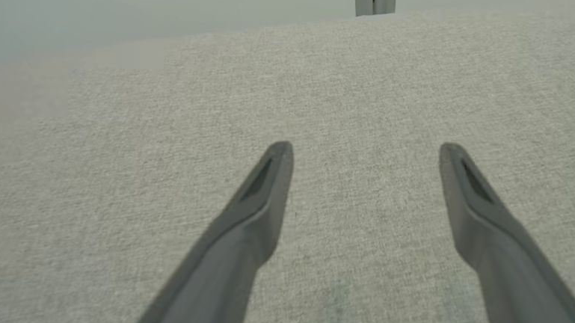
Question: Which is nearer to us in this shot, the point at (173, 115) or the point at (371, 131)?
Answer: the point at (371, 131)

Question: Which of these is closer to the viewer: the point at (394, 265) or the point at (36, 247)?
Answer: the point at (394, 265)

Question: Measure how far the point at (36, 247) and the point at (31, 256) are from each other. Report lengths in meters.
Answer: 0.005 m

